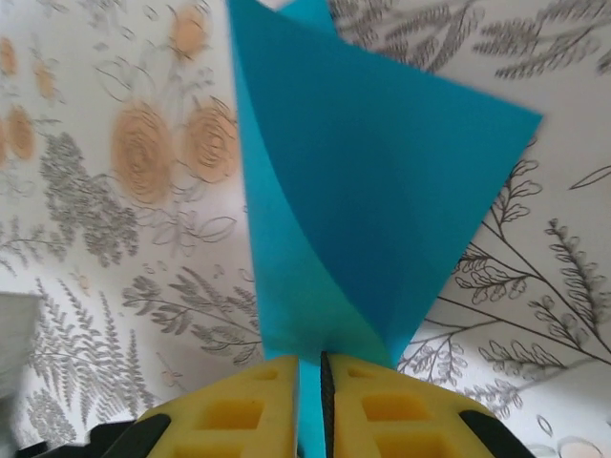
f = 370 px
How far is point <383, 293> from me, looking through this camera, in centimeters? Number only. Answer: 10.3
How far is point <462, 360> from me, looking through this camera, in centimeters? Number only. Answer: 10.0
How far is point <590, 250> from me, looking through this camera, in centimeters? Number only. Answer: 8.1
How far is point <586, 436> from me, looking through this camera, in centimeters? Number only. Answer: 8.8
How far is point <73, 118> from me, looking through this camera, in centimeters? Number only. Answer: 17.5
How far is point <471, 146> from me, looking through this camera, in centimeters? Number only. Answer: 8.7
